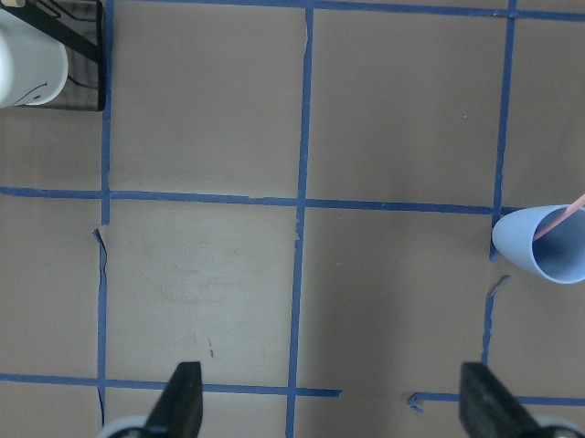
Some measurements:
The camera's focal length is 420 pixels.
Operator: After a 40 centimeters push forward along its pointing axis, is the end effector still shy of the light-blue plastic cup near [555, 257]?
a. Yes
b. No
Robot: b
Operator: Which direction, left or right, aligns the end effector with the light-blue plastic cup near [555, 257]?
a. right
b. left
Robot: a
